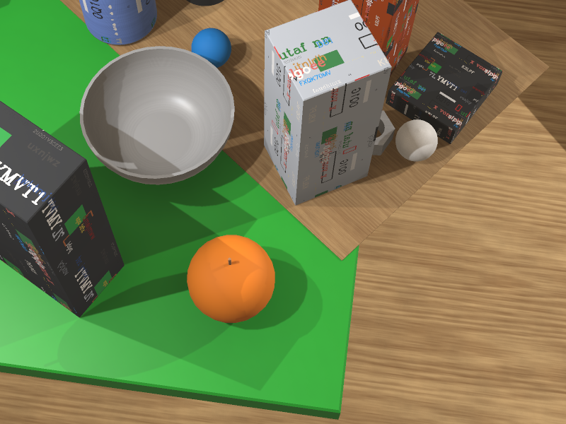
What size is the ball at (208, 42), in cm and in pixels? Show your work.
Real size ~ 3.8 cm
Edges: (196, 35), (229, 55)
Apparent size = sqrt((229 - 196)**2 + (55 - 35)**2) = 39 px
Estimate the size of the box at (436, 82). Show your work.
Real size ~ 7.9 cm
Edges: (409, 65), (477, 108)
Apparent size = sqrt((477 - 409)**2 + (108 - 65)**2) = 80 px
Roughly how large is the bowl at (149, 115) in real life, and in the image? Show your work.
Real size ~ 14.1 cm
Edges: (80, 115), (233, 115)
Apparent size = 233 - 80 = 153 px
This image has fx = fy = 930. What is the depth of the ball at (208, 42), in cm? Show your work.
Depth = focal length * real size / apparent size = 930 * 3.8 / 39 = 90.6 cm
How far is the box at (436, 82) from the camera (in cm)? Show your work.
Depth = focal length * real size / apparent size = 930 * 7.9 / 80 = 91.8 cm
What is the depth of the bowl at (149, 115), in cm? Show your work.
Depth = focal length * real size / apparent size = 930 * 14.1 / 153 = 85.7 cm
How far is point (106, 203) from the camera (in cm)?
87.2
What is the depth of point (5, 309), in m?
0.826
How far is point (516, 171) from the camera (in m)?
1.767
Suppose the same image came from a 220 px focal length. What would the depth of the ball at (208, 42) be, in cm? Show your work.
Depth = focal length * real size / apparent size = 220 * 3.8 / 39 = 21.4 cm
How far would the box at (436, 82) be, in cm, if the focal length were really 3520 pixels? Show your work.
Depth = focal length * real size / apparent size = 3520 * 7.9 / 80 = 347.6 cm
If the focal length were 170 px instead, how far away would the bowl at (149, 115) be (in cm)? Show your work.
Depth = focal length * real size / apparent size = 170 * 14.1 / 153 = 15.7 cm
